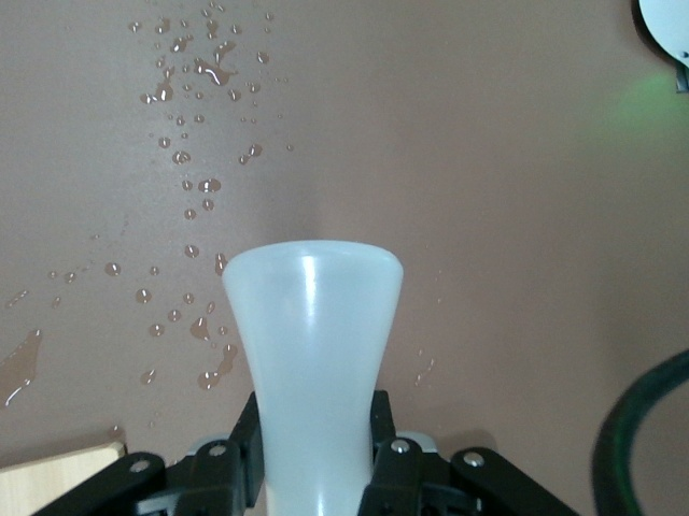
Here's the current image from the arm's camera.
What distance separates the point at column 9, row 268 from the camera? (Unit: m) 0.311 metres
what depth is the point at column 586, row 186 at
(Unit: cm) 43.5 centimetres
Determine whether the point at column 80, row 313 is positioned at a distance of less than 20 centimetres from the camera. no
